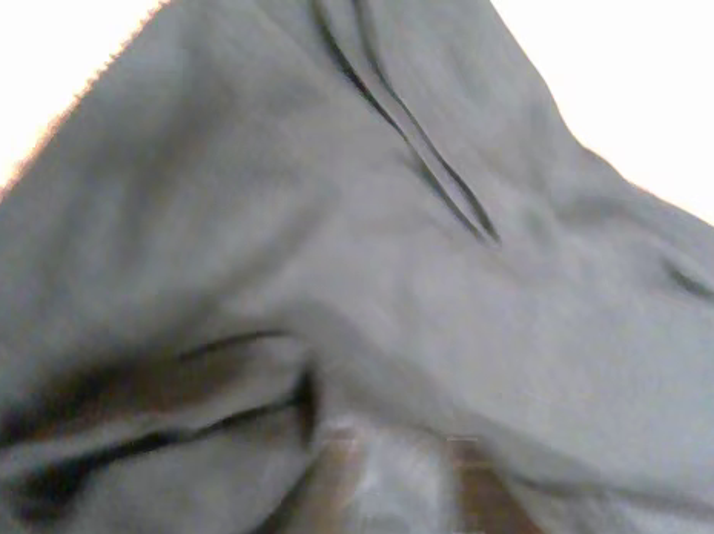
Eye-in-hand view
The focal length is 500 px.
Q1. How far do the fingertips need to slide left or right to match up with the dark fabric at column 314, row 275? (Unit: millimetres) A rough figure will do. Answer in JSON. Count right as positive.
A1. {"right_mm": -36}

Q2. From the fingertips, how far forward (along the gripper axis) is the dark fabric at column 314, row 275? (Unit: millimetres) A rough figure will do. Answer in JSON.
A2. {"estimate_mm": 108}

